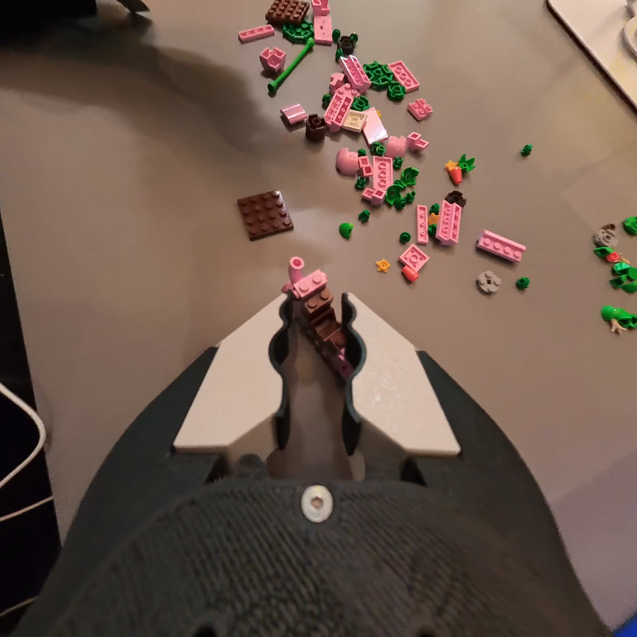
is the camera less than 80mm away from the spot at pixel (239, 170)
No.
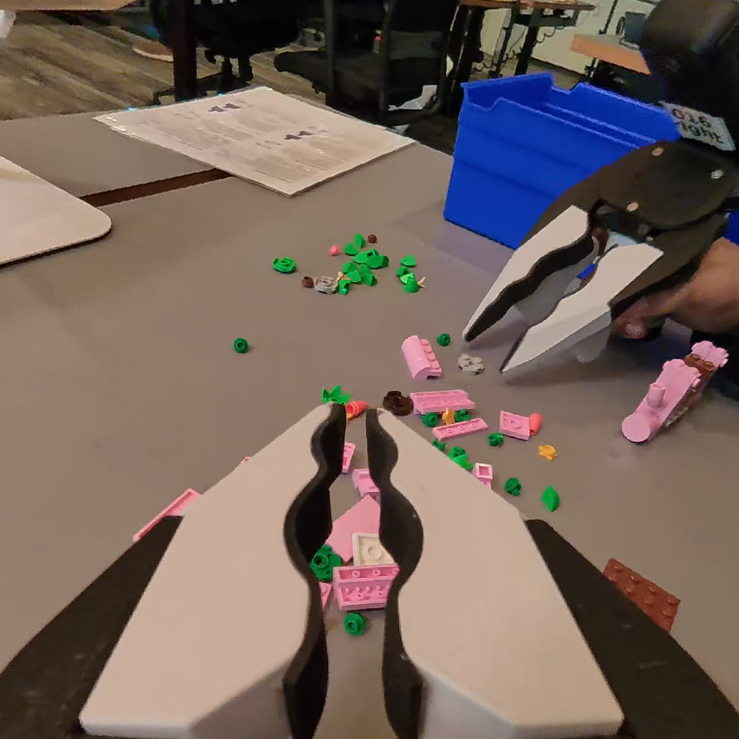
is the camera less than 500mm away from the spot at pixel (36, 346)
Yes.
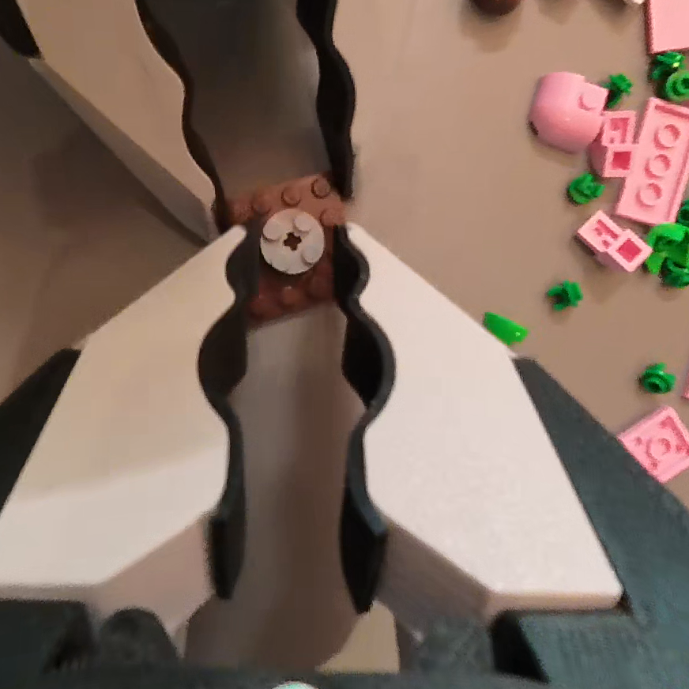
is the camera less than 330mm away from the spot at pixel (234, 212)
Yes.
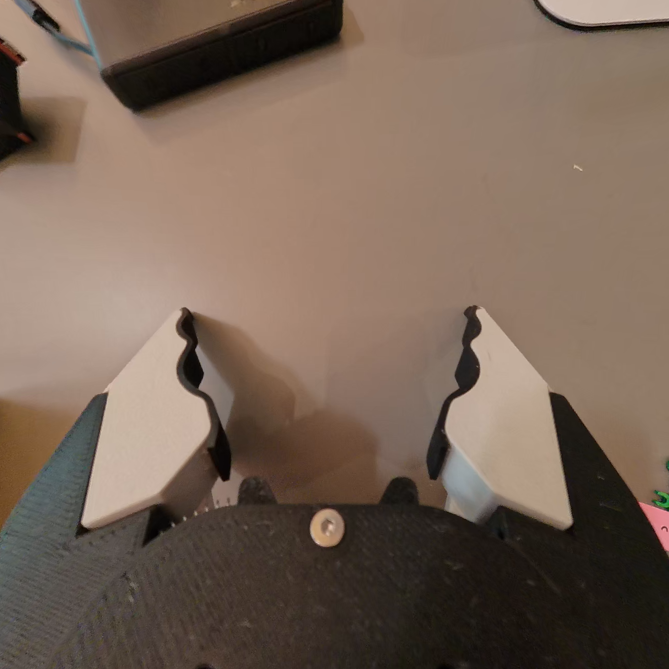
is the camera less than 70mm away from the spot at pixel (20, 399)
No.
